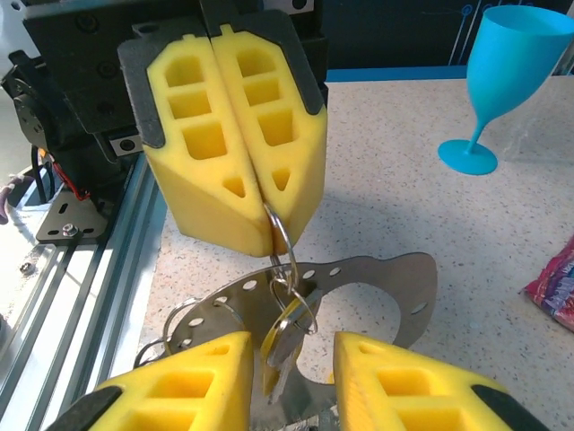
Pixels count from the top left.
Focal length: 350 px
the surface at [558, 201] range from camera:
40.2 centimeters
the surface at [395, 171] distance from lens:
43.9 centimeters
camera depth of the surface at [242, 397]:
7.7 centimeters
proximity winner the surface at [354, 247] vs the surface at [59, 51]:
the surface at [59, 51]
